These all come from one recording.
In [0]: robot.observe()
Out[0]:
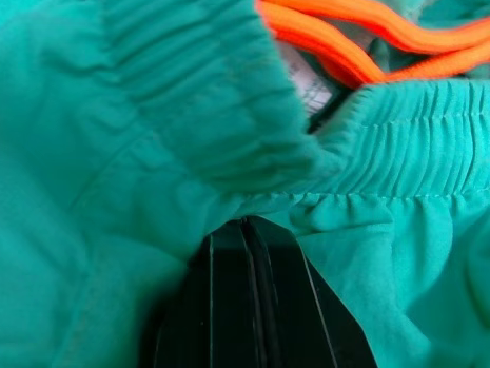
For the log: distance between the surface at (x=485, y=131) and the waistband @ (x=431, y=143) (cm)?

1.8 cm

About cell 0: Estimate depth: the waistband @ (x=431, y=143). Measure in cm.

9.9 cm

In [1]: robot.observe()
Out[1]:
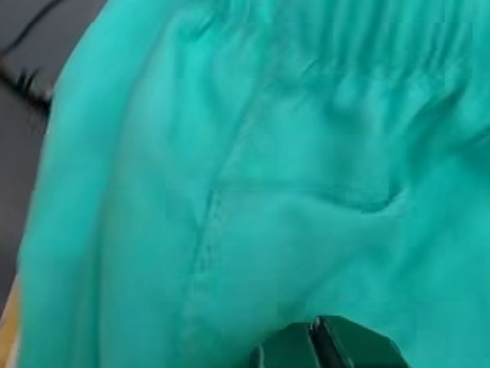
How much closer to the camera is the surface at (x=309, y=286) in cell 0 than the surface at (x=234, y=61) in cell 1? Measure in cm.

3.3 cm

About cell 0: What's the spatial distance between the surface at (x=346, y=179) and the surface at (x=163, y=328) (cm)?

5.3 cm

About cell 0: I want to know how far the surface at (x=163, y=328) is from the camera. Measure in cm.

6.2 cm

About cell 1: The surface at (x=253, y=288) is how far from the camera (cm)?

9.4 cm

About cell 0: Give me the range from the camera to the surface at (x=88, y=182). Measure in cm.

7.3 cm

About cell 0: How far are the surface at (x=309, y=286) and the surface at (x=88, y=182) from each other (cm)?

4.3 cm

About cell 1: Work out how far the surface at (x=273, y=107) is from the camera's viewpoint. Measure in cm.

10.0 cm

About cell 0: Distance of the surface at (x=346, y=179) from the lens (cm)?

9.4 cm

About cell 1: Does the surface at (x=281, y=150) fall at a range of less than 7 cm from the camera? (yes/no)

no

